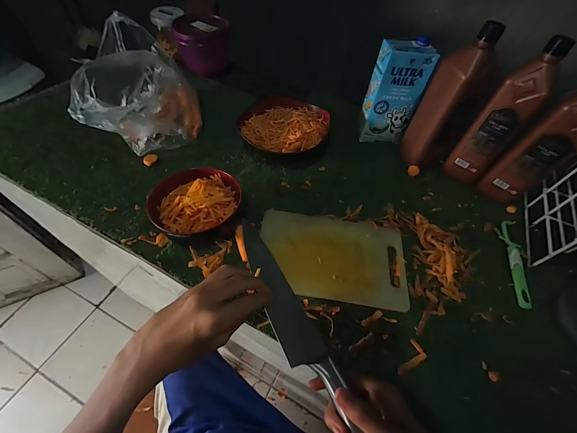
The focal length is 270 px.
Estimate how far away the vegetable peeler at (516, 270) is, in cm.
48.6
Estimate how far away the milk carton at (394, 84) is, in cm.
57.8
